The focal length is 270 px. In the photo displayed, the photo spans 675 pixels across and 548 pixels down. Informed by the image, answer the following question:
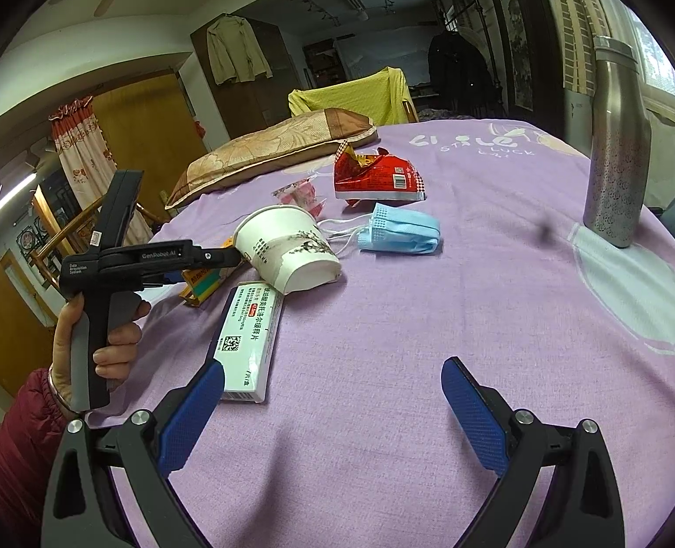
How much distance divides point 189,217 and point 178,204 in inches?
6.17

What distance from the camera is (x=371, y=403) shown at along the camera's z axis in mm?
142

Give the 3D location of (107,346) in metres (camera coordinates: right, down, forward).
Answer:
(-0.199, 0.060, 0.164)

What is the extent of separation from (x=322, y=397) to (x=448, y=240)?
0.176 m

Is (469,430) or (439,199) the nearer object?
(469,430)

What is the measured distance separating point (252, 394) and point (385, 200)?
10.41 inches

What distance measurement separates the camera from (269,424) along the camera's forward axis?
145 millimetres

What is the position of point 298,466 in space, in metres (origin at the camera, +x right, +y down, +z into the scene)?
(-0.021, 0.105, 0.120)

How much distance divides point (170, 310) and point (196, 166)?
20.92 inches

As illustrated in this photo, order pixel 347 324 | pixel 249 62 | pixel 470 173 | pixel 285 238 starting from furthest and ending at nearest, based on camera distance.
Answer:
1. pixel 249 62
2. pixel 470 173
3. pixel 285 238
4. pixel 347 324

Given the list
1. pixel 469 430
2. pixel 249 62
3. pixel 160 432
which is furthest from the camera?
pixel 249 62

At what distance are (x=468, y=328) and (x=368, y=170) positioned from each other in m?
0.226

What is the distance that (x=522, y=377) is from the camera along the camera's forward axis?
121mm

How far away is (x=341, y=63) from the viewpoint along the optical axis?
3.877 meters

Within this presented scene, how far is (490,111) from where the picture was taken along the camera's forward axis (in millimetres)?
1769

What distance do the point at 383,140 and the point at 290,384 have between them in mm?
608

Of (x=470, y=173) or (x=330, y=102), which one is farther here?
(x=330, y=102)

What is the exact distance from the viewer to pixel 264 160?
606mm

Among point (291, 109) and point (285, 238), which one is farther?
point (291, 109)

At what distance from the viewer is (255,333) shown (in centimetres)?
18.2

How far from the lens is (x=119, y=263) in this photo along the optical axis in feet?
0.494

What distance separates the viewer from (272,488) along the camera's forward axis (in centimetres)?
11.0

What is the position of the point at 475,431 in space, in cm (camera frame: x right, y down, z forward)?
(5.0, 5.6, 7.5)
